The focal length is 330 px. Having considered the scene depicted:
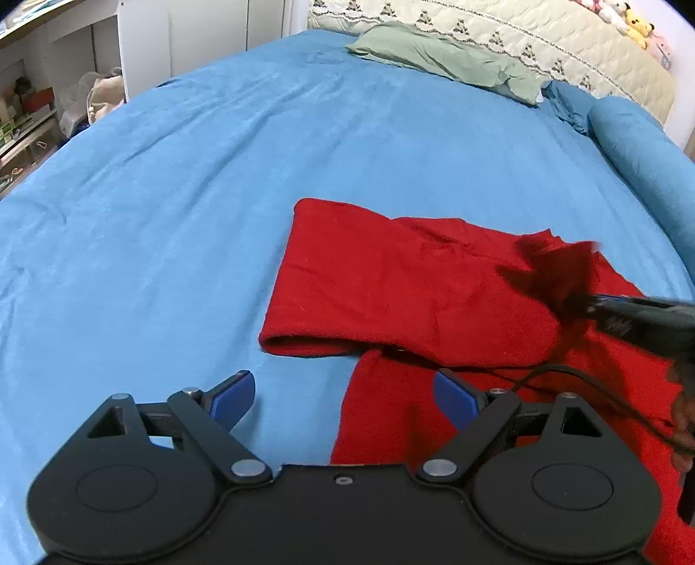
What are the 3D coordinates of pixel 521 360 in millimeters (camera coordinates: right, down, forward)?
(132, 43, 214)

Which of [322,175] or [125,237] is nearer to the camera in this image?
[125,237]

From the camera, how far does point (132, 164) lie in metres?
0.302

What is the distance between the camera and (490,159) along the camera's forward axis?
1.416 ft

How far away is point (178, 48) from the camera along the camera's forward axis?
609 millimetres

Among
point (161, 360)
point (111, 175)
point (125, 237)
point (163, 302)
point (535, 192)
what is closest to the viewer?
point (161, 360)

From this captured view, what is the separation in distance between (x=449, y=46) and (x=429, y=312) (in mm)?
1031

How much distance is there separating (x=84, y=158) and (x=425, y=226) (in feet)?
1.439

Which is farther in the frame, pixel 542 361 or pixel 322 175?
pixel 322 175

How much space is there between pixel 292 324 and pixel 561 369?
0.664ft

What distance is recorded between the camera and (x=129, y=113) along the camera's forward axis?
14.45 inches

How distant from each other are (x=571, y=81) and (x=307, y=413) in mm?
1564

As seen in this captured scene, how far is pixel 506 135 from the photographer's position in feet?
1.739

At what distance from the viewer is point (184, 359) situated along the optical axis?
0.619 feet

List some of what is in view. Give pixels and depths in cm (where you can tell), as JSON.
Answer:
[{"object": "blue bed sheet", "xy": [195, 195], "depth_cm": 28.3}, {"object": "green pillow", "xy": [447, 57], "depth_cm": 76.2}, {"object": "blue bolster", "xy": [642, 160]}, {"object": "patterned quilt", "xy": [542, 44]}, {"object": "red garment", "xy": [391, 283], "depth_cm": 24.5}, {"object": "black cable", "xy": [564, 370]}]

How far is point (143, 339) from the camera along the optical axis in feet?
0.625

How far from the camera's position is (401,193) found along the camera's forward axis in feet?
1.081

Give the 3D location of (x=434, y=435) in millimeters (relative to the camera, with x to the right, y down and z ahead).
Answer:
(55, 81, 181)
